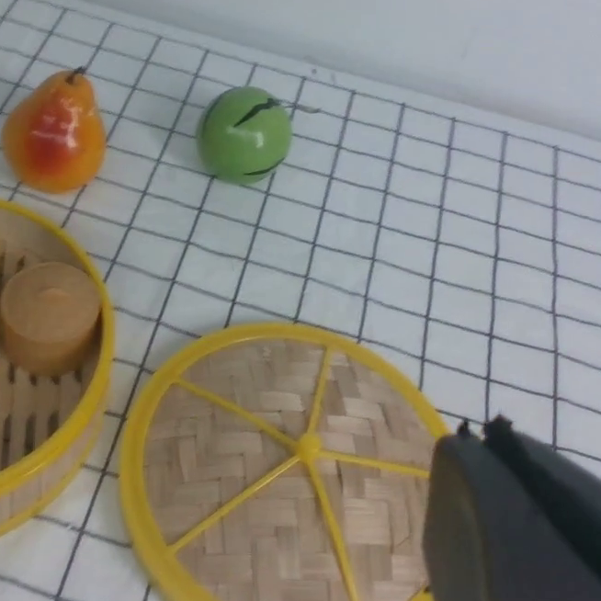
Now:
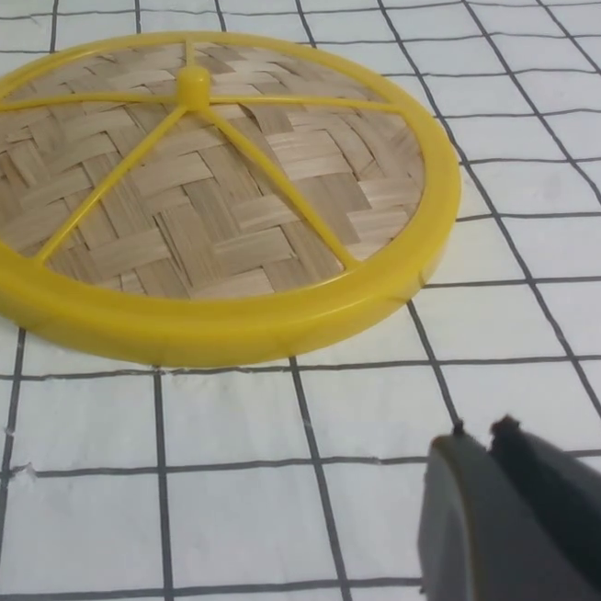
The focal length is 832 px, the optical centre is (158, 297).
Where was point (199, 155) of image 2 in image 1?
[295, 503]
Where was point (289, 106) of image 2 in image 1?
[370, 470]
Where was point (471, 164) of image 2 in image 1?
hidden
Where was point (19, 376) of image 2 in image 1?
out of view
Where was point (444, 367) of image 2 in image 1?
out of view
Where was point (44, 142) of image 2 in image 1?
[201, 446]
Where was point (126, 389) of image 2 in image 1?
out of view
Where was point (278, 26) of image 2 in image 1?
[404, 331]
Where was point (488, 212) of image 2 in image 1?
hidden
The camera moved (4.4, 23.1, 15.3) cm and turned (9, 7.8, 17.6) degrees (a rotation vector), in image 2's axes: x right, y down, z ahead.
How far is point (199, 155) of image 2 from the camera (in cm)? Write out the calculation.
Same point in image 1: (295, 503)
Lens distortion: small
Without the rotation = (295, 503) rotated by (-9, -7.8, -17.6) degrees = (264, 605)
Parallax in y = 605 − 155 = 450 px
Pixels from centre = 605 − 297 = 308 px
Depth = (focal length × move down − pixels from centre × move ahead) ÷ parallax = (832 × 23.1 − 308 × 15.3) ÷ 450 = (19219.2 − 4712.4) ÷ 450 = 14506.8 ÷ 450 = 32.2 cm
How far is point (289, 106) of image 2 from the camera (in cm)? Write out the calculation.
Same point in image 1: (370, 470)
Lens distortion: small
Without the rotation = (370, 470) rotated by (-9, -7.8, -17.6) degrees = (323, 546)
Parallax in y = 546 − 106 = 440 px
Pixels from centre = 546 − 297 = 249 px
Depth = (focal length × move down − pixels from centre × move ahead) ÷ parallax = (832 × 23.1 − 249 × 15.3) ÷ 440 = (19219.2 − 3809.7) ÷ 440 = 15409.5 ÷ 440 = 35.0 cm
